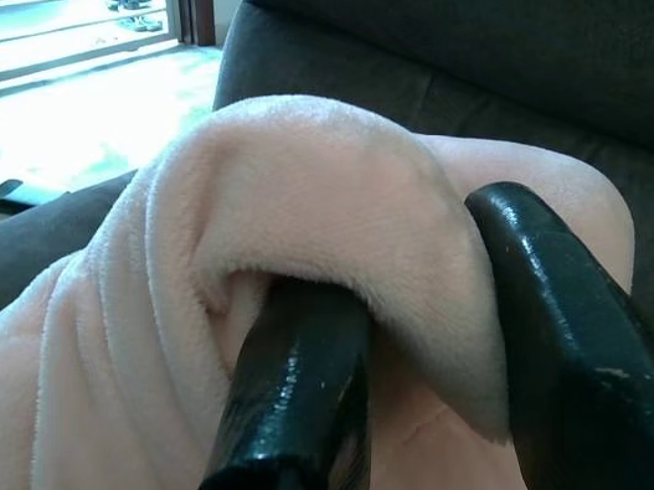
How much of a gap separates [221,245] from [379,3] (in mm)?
411

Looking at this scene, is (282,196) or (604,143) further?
(604,143)

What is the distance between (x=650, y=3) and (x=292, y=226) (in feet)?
1.20

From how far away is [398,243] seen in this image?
6.4 cm

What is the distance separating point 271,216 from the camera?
0.215 ft

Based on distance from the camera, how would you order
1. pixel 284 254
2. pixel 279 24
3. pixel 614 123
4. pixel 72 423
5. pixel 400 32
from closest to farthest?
pixel 284 254
pixel 72 423
pixel 614 123
pixel 400 32
pixel 279 24

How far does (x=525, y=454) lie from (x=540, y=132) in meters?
0.38

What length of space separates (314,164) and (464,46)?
0.38m

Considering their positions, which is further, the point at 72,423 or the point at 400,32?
the point at 400,32

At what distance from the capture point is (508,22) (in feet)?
1.19

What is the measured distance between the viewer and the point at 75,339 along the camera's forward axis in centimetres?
9.9

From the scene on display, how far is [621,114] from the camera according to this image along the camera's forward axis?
1.167ft

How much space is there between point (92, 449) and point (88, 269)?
34mm

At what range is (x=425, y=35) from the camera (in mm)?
409

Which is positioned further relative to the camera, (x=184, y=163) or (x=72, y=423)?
(x=72, y=423)

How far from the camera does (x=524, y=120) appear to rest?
1.316ft

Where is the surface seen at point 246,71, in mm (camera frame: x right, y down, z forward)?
(-85, -184, 517)

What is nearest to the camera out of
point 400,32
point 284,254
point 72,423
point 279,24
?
point 284,254

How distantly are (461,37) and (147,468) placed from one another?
39.2 cm

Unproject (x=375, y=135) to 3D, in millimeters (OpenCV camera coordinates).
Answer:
(7, -16, 69)

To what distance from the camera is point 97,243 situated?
97mm

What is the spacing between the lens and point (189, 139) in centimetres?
7.3

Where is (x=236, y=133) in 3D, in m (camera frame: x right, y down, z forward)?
(-0.013, -0.016, 0.070)
